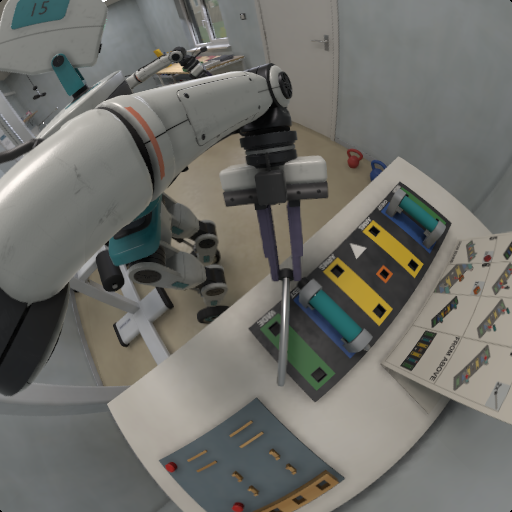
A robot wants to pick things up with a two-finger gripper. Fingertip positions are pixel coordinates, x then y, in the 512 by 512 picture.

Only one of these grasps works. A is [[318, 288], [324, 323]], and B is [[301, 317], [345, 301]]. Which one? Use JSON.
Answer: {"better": "B", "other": "finger_hits_object"}

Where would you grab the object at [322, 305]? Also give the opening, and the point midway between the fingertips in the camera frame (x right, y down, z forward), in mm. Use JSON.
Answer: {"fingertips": [[320, 325], [340, 304]], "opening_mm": 52, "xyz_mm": [133, 105, 363]}

